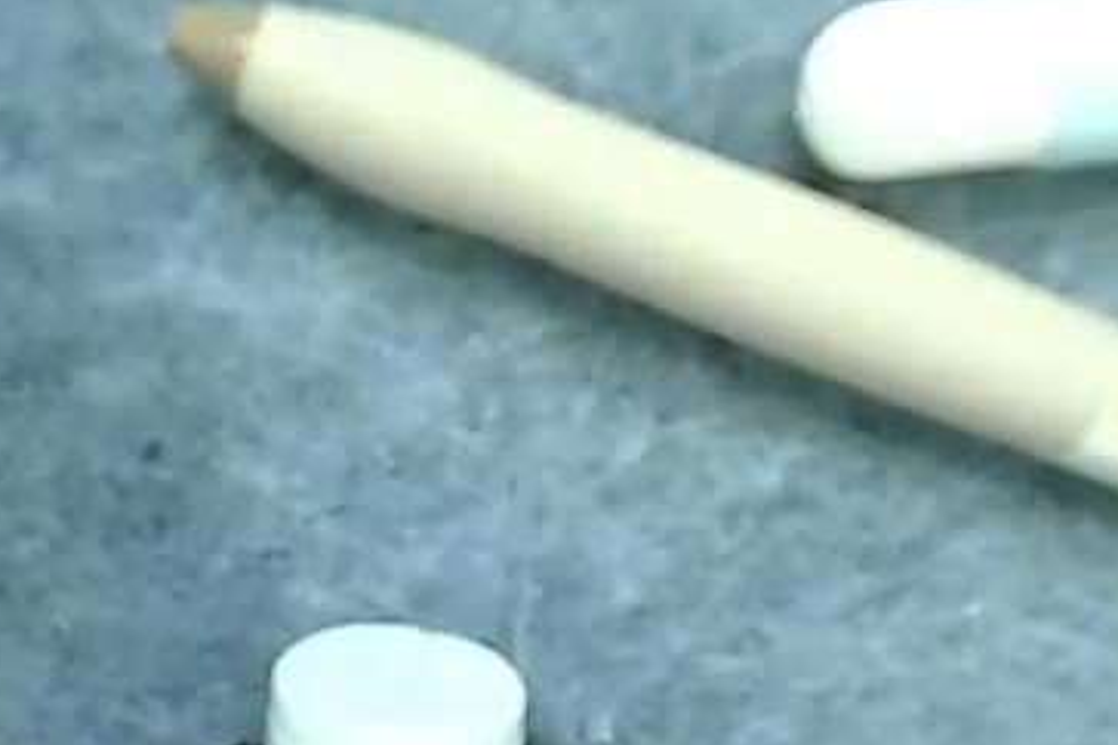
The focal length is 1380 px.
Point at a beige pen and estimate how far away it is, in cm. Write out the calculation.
Location: (401, 115)
Edge pixels: (733, 341), (795, 187)
Size in pixels = √((795 - 733)² + (341 - 187)²) = 166 px
Physical size ≈ 1.1 cm
Distance from the camera = focal length · physical size / size in pixels = 1380 · 1.1 / 166 = 9.1 cm
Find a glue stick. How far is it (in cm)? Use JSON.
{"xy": [395, 721], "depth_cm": 10.3}
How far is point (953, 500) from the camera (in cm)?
10.8
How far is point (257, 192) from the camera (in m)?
0.100
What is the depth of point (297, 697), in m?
0.107
